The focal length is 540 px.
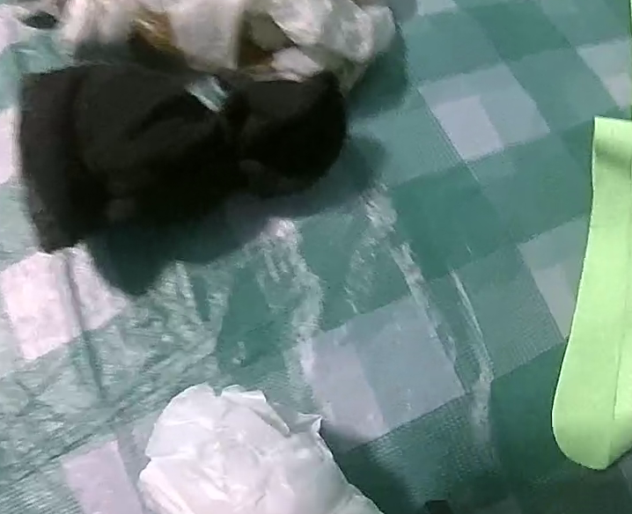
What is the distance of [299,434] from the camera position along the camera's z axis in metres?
0.098

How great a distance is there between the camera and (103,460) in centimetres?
12.3

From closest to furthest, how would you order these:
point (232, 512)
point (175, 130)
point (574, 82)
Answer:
point (232, 512)
point (175, 130)
point (574, 82)

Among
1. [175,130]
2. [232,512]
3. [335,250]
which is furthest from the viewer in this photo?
[335,250]

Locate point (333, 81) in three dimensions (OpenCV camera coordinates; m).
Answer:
(0.005, -0.047, 0.137)

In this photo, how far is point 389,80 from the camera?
0.530 ft

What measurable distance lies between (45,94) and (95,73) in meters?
0.014

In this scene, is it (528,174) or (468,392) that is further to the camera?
(528,174)

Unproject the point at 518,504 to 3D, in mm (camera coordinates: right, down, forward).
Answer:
(53, 61, 121)

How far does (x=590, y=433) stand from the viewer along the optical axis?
4.71 inches

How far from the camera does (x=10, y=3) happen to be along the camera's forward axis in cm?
17.7

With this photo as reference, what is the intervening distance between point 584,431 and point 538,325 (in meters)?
0.031

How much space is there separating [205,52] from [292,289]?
6.5 cm

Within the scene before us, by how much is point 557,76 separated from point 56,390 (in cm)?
18.4

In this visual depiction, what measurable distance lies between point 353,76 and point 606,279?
3.67 inches

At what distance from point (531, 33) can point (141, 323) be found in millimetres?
161

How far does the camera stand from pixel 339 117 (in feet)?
0.457

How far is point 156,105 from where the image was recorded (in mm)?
122

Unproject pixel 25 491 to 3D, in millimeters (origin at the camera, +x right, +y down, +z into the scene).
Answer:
(-79, 59, 119)

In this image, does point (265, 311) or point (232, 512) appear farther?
point (265, 311)

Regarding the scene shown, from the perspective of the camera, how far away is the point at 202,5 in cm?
12.4

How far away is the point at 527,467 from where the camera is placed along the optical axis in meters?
0.125

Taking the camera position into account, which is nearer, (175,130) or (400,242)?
(175,130)
